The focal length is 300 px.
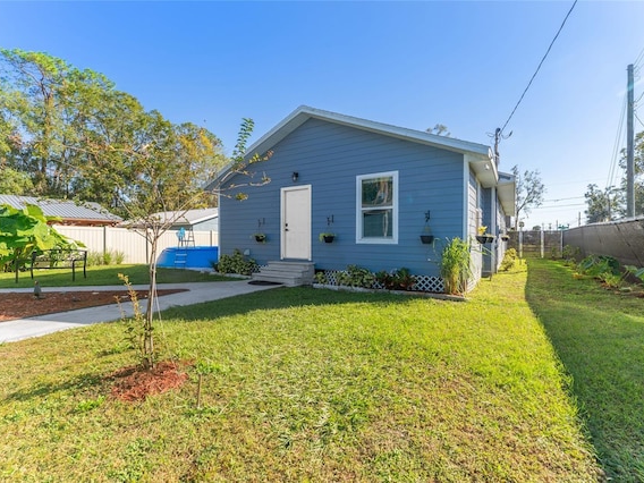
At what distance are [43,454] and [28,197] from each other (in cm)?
2017

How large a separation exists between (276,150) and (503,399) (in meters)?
7.75

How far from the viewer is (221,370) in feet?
9.29

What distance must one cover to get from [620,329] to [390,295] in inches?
136

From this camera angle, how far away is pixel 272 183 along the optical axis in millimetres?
8504

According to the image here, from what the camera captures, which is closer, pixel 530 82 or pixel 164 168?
pixel 164 168

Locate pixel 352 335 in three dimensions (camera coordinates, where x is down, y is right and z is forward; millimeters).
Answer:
(1148, 376, 3722)

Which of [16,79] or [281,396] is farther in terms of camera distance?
[16,79]

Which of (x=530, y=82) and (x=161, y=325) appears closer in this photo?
(x=161, y=325)

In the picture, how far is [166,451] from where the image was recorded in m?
1.84

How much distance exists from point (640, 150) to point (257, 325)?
97.5 feet

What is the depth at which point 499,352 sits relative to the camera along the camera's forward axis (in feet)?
10.3

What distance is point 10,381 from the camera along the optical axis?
276cm

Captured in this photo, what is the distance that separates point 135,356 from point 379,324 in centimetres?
285

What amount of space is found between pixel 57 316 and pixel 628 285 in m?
11.5

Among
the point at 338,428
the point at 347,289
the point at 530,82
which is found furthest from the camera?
the point at 530,82

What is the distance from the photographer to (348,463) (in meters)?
1.71

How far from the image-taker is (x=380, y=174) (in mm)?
6789

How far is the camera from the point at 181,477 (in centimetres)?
164

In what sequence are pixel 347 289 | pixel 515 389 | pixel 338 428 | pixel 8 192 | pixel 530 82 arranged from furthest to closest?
1. pixel 8 192
2. pixel 530 82
3. pixel 347 289
4. pixel 515 389
5. pixel 338 428

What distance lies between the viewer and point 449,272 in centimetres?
579

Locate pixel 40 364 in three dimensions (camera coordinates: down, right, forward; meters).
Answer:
(1.21, -2.76, 3.11)

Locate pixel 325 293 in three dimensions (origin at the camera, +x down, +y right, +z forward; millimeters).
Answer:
(1114, 100, 6572)
